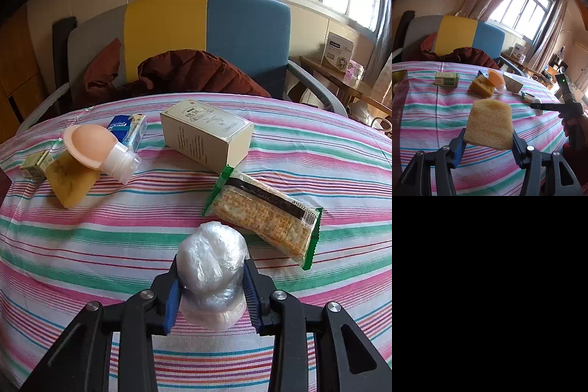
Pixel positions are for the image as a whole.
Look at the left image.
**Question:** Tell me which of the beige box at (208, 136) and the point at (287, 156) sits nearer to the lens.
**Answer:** the beige box at (208, 136)

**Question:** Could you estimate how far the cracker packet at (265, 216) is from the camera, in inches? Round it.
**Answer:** 6 in

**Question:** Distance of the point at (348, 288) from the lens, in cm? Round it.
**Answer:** 12 cm

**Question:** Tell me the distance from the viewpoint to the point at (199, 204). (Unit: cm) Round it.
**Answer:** 18 cm

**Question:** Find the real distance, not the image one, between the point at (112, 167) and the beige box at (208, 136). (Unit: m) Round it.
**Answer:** 0.10 m

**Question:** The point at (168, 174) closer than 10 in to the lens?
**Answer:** yes

